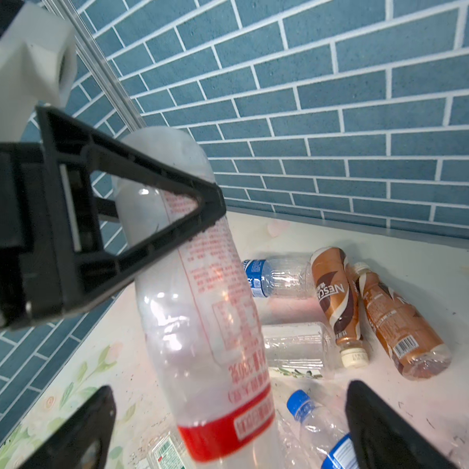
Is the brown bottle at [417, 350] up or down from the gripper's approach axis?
The gripper should go down.
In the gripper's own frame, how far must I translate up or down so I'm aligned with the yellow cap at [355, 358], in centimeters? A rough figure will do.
The gripper should go 19 centimeters down.
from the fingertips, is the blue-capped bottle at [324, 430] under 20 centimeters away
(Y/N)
N
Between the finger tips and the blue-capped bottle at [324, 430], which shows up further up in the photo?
The finger tips are further up in the photo.
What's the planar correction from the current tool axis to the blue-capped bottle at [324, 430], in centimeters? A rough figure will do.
Shift 13 centimeters right and 26 centimeters down.
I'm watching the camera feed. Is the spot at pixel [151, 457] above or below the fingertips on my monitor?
In the picture, the spot at pixel [151, 457] is below the fingertips.
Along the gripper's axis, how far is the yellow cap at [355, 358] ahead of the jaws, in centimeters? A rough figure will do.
Looks like 19 centimeters.
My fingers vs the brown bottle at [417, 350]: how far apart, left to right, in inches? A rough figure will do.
About 8 inches right.
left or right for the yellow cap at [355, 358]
My answer: right.
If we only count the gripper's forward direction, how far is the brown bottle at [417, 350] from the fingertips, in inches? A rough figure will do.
Approx. 6 inches.
